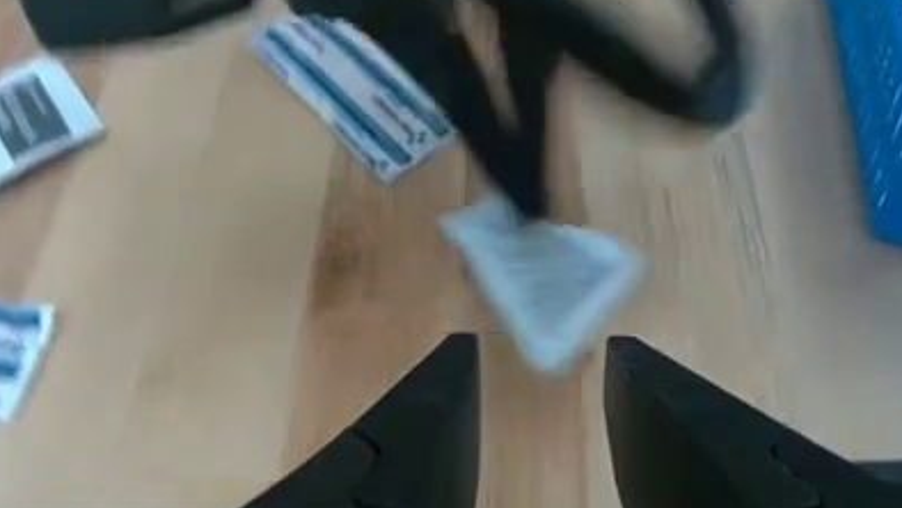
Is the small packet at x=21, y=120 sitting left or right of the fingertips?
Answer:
left
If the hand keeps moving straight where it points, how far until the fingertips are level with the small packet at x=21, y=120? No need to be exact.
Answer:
approximately 0.16 meters
